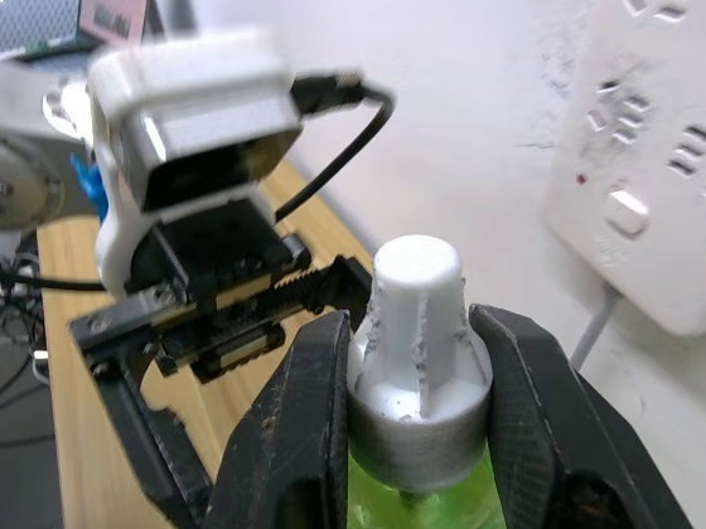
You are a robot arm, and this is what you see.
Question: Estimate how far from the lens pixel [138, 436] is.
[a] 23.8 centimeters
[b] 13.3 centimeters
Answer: b

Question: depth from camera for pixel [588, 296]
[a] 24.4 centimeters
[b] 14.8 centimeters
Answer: a

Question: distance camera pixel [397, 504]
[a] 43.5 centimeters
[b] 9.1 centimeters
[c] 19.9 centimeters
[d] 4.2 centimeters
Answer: b

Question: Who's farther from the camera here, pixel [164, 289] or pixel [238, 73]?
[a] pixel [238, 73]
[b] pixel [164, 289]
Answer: b

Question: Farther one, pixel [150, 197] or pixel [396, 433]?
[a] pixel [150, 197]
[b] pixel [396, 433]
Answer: a

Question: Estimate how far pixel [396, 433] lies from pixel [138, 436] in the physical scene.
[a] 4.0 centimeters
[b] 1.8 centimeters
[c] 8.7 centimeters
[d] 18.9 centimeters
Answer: c

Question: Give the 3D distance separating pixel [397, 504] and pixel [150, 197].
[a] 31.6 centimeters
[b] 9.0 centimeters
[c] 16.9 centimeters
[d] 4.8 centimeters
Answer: b

